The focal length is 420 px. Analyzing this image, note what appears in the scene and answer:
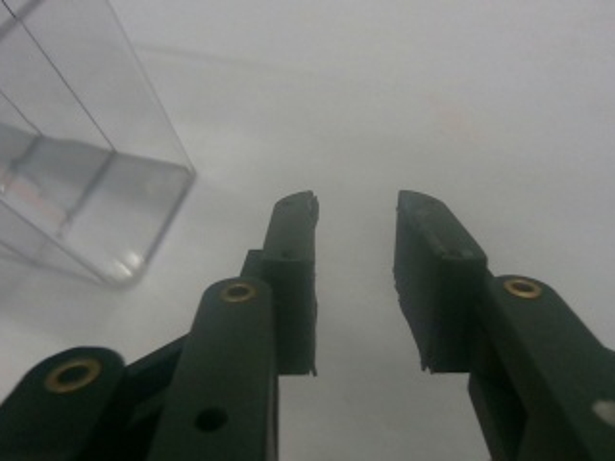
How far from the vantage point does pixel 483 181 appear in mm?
164

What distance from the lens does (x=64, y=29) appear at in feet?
0.34

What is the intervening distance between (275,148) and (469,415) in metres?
0.13

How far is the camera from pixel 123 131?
0.13 m

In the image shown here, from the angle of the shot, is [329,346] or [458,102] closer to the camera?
[329,346]

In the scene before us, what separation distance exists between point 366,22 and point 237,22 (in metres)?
0.07

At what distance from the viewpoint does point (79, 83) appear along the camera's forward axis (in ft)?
0.37

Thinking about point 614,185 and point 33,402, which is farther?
point 614,185

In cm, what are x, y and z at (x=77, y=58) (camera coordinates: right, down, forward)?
(-6.0, -4.5, 11.1)

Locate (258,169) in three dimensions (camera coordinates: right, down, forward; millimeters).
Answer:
(-20, -26, 179)

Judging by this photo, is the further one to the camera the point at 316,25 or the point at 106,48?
the point at 316,25

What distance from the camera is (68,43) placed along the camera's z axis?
0.351 feet

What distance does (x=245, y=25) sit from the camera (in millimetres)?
233

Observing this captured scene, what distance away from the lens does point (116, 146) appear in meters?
0.13

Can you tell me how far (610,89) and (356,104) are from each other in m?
0.12

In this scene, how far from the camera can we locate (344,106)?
7.60 inches

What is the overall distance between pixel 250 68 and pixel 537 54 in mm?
142

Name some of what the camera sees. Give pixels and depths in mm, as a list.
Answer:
- box (35, 152): 107 mm
